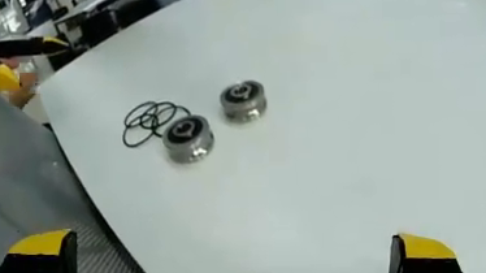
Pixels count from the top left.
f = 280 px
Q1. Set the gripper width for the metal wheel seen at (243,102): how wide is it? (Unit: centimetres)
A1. ~3.8 centimetres.

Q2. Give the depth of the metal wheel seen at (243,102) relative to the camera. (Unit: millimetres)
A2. ~239 millimetres.

